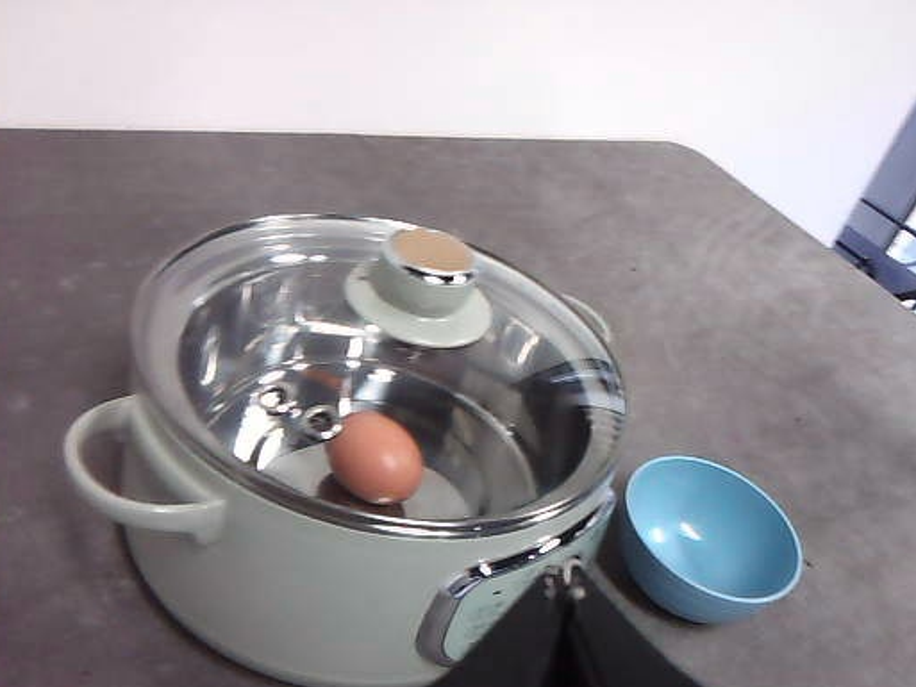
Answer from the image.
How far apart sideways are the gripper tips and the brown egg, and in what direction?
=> 0.097 meters left
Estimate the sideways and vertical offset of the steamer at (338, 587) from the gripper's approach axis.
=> 0.092 meters left / 0.106 meters down
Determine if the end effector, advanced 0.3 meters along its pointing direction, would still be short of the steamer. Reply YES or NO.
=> NO
